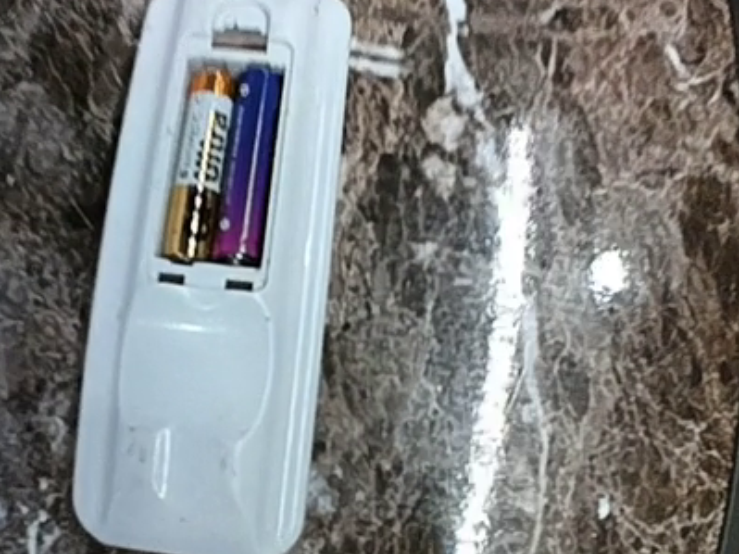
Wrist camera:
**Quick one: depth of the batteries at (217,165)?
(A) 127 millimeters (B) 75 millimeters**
(A)

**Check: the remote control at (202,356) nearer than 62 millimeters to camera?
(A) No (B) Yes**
(A)

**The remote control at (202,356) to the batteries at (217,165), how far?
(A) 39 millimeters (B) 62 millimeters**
(A)

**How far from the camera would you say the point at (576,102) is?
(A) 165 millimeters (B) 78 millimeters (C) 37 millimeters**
(A)

